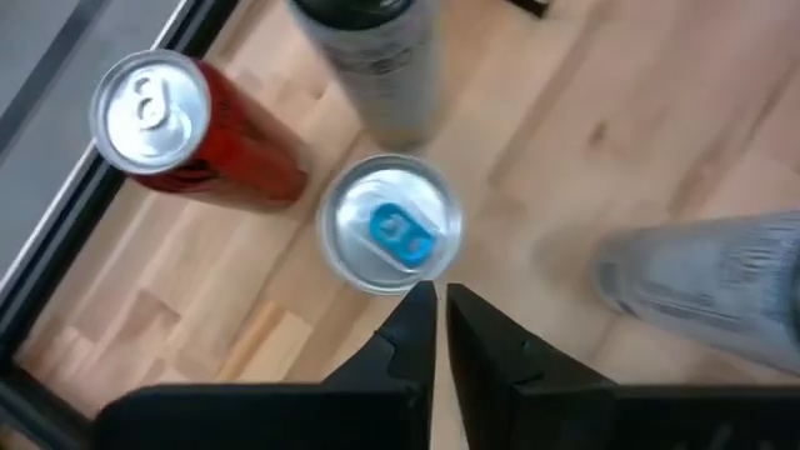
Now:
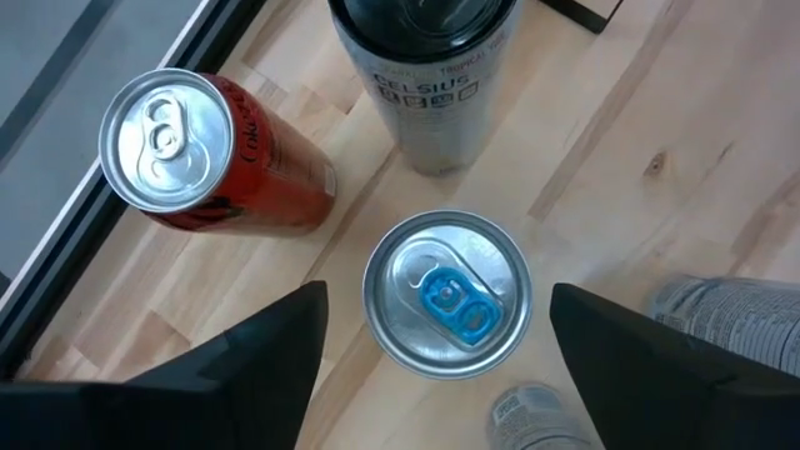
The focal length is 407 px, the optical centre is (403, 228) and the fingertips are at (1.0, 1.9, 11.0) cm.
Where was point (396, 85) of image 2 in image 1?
[343, 53]
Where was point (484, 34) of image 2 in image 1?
[409, 3]
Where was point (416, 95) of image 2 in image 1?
[360, 61]
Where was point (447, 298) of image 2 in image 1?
[392, 228]
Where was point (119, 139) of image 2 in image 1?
[109, 112]
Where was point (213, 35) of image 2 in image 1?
[193, 30]
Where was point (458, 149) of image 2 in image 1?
[409, 118]
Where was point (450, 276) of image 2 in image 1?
[395, 210]
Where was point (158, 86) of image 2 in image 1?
[142, 66]
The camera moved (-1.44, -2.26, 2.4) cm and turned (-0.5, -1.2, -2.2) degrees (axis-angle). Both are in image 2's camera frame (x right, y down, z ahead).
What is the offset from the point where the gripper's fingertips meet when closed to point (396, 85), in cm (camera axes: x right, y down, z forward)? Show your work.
Match in image 1: (343, 53)
Lens distortion: small
Corrected for the turn = (343, 53) rotated by (0.5, 1.2, 2.2) degrees = (358, 47)
Parallax in x = 358 - 396 = -38 px
Pixels from centre = 358 - 403 = -45 px
Depth = (focal length * move right - pixels from centre * move ahead) / parallax = (407 * (-1.44) - (-45) * 2.4) / (-38) = (-586.08 - (-108)) / (-38) = -478.08 / (-38) = 12.6 cm
Right of the camera = (x - centre x) * depth / focal length = (396 - 403) * 12.6 / 407 = -0.2 cm
Down from the camera = (y - centre y) * depth / focal length = (85 - 228) * 12.6 / 407 = -4.4 cm
From the fingertips = (right, down, depth) - fingertips = (-0.2, -4.4, 12.6) - (1.0, 1.9, 11.0) = (-1.2, -6.3, 1.6) cm
Between the fingers? no
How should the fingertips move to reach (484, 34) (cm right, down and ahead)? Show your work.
Match in image 1: (409, 3)
Lens distortion: small
Corrected for the turn = (409, 3) rotated by (0.5, 1.2, 2.2) degrees = (426, -1)
Parallax in x = 426 - 484 = -58 px
Pixels from centre = 426 - 403 = 23 px
Depth = (focal length * move right - pixels from centre * move ahead) / parallax = (407 * (-1.44) - 23 * 2.4) / (-58) = (-586.08 - 55.2) / (-58) = -641.28 / (-58) = 11.1 cm
Right of the camera = (x - centre x) * depth / focal length = (484 - 403) * 11.1 / 407 = 2.2 cm
Down from the camera = (y - centre y) * depth / focal length = (34 - 228) * 11.1 / 407 = -5.3 cm
From the fingertips = (right, down, depth) - fingertips = (2.2, -5.3, 11.1) - (1.0, 1.9, 11.0) = (1.2, -7.2, 0.1) cm
Between the fingers? no
